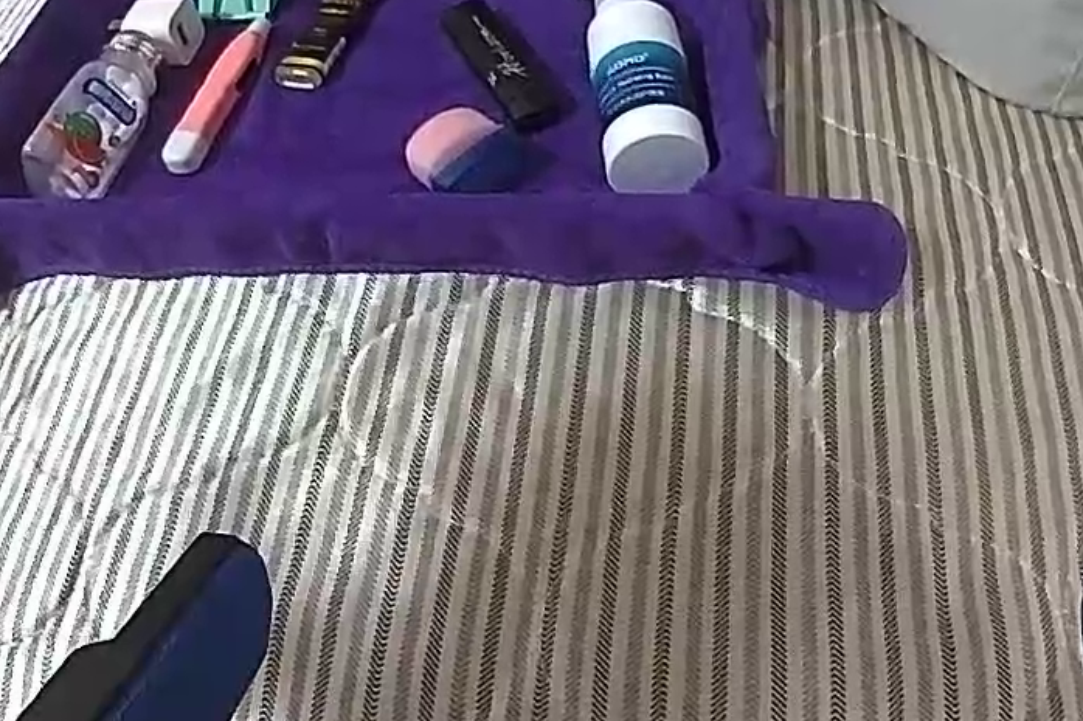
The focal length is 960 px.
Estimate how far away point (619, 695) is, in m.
0.24
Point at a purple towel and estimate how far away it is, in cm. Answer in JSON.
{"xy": [222, 219], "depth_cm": 30.0}
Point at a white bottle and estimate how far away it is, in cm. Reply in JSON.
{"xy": [636, 44], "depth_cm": 34.1}
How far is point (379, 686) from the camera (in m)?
0.24
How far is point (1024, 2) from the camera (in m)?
0.34
